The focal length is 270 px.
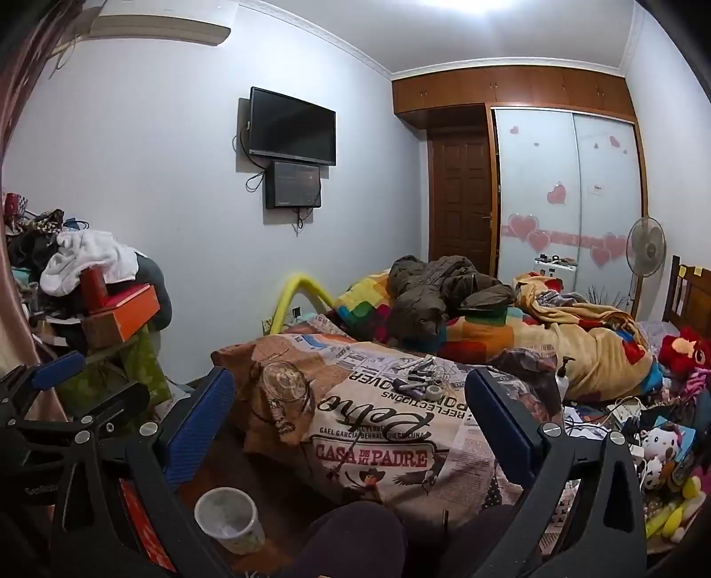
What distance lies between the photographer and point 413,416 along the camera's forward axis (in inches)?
21.70

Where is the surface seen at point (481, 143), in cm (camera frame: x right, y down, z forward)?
(151.5, -170.2, 248.8)

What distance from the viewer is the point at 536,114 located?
1.585 m

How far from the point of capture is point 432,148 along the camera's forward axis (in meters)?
2.888

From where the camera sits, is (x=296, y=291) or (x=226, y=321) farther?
(x=296, y=291)

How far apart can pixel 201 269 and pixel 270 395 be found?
924mm

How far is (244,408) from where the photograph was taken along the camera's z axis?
0.737 metres

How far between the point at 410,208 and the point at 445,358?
7.938ft

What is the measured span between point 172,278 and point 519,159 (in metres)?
2.698

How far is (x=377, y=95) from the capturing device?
215.6cm

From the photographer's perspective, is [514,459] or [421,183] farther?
[421,183]

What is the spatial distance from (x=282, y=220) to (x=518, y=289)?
4.575ft

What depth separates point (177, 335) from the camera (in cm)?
120.8

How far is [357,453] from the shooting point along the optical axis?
525 mm

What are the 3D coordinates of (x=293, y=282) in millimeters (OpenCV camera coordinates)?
(-342, -77, 1729)

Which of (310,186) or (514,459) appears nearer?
(514,459)

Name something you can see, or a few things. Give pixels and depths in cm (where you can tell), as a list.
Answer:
- fan [645, 249]
- dark jacket [438, 285]: 92.6 cm
- printed bedcover [378, 440]: 53.2 cm

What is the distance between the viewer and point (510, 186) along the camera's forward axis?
6.435 feet
